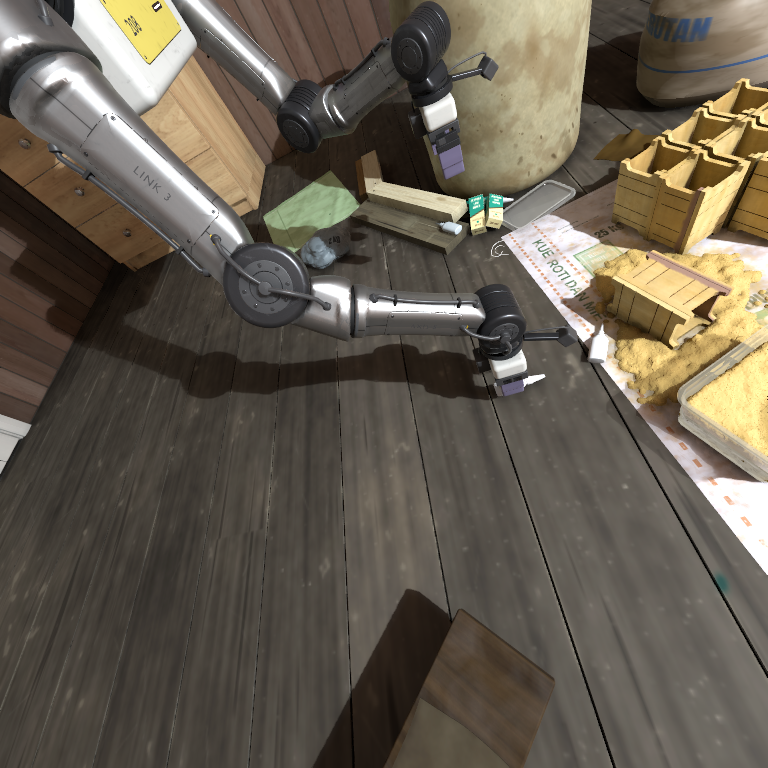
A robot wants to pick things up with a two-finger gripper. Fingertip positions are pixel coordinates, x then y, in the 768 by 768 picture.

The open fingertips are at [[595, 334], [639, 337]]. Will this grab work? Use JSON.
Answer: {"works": false, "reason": "blocked"}

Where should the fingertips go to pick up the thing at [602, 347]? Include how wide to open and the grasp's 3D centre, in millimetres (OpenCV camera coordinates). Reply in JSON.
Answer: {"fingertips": [[584, 344], [614, 346]], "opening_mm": 49, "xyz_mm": [411, -73, 667]}

